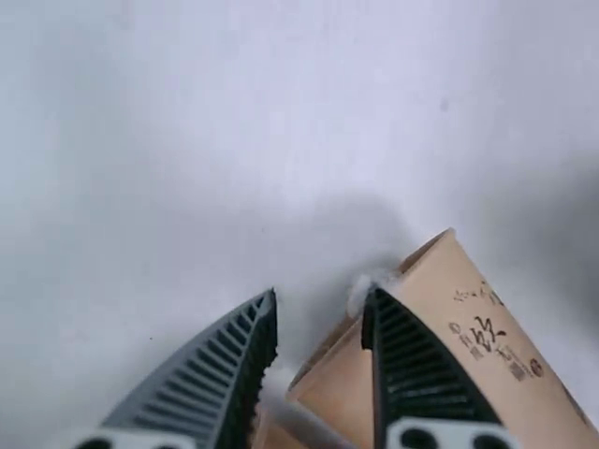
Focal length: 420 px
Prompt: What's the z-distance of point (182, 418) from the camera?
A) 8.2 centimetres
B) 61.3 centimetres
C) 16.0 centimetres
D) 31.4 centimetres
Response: A

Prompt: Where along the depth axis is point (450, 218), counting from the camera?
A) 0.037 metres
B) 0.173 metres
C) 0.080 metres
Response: B

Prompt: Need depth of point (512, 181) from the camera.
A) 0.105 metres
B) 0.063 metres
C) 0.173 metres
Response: C

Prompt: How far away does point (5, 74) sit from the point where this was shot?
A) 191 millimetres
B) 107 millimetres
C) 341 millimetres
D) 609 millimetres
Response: A

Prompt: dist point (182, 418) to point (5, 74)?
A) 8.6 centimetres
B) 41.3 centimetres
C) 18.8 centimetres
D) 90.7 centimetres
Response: C

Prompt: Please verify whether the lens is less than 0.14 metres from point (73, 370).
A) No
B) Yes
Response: A

